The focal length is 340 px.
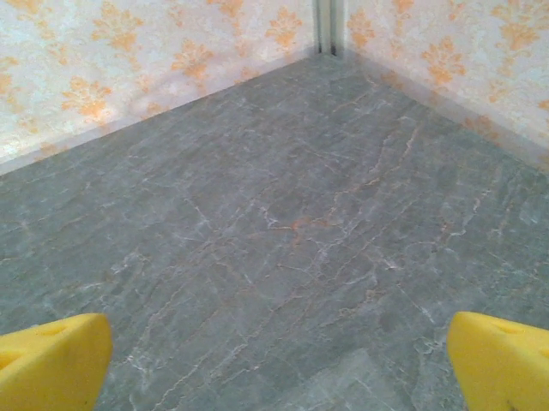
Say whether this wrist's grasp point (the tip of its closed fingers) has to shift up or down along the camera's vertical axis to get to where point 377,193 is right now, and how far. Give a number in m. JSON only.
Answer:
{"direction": "up", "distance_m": 0.044}

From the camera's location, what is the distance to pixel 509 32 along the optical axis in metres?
0.295

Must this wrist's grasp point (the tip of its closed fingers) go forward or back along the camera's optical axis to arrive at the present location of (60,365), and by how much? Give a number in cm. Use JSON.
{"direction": "back", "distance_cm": 1.9}

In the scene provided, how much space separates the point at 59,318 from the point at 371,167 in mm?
288

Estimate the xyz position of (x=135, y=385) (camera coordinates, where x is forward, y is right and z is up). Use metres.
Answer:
(0.210, -0.090, -0.116)

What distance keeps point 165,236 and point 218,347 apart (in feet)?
0.371

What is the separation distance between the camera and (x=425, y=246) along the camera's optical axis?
251 mm

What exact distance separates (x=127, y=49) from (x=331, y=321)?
0.388 metres

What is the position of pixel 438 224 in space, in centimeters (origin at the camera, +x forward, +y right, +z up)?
(26.3, 12.7, -1.7)

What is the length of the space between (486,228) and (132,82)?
42.3 cm

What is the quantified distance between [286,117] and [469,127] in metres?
0.205

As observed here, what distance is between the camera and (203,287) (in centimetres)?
25.3

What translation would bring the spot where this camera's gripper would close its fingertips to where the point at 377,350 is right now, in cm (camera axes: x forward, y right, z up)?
(11.3, 6.1, -5.6)

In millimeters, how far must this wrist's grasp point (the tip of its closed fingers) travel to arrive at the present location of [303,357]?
132

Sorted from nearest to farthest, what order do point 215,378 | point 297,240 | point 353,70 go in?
point 215,378
point 297,240
point 353,70

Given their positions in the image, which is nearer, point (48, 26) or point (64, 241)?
point (64, 241)

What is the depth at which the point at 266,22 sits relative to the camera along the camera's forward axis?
465 millimetres

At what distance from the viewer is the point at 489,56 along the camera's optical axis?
319mm

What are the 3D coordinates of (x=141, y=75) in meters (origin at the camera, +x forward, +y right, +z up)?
(0.426, -0.175, 0.163)

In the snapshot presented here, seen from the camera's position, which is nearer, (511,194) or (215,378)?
(215,378)

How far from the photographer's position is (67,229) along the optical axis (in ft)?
1.026

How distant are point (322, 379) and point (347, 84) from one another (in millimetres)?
348

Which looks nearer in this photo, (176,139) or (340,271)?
(340,271)

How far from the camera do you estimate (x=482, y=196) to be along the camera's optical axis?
0.276 meters

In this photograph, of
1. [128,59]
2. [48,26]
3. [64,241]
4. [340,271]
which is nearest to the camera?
[340,271]

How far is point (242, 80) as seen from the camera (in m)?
0.473

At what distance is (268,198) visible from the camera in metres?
0.307
